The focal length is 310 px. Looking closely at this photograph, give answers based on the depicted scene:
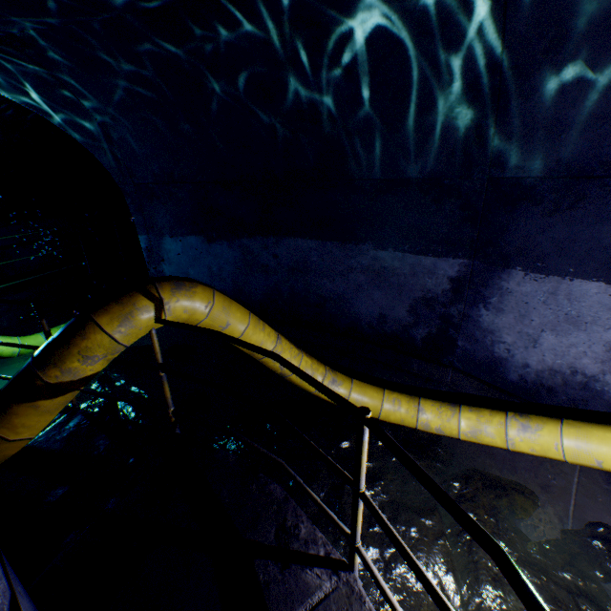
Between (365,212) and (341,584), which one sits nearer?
(341,584)

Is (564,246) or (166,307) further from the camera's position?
(564,246)

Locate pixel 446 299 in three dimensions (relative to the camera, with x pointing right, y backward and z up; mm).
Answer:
(1914, -4152, 84)

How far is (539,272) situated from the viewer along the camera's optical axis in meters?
3.28

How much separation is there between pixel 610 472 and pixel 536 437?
80 cm

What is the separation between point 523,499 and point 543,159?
132 inches

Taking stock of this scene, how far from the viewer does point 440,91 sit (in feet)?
9.94

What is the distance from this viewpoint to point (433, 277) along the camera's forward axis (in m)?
4.15

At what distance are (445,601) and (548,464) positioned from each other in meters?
3.04

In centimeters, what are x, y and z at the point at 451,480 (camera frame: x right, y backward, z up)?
(157, -330, -189)

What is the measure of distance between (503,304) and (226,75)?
435cm

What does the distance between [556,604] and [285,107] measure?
18.0ft

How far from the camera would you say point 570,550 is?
2713 millimetres

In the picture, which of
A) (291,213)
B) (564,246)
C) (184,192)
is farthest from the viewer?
(184,192)

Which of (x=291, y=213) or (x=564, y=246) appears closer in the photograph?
(x=564, y=246)

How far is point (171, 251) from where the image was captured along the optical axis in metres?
6.00

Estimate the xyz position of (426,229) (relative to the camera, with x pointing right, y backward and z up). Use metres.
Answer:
(1.58, -3.99, 0.99)

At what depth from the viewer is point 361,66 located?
3152mm

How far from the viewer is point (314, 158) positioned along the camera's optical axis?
431 cm

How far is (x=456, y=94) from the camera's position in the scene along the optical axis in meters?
2.98

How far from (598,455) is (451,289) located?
2161mm

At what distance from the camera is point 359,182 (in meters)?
4.23

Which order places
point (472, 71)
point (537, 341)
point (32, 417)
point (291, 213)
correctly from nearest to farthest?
1. point (32, 417)
2. point (472, 71)
3. point (537, 341)
4. point (291, 213)
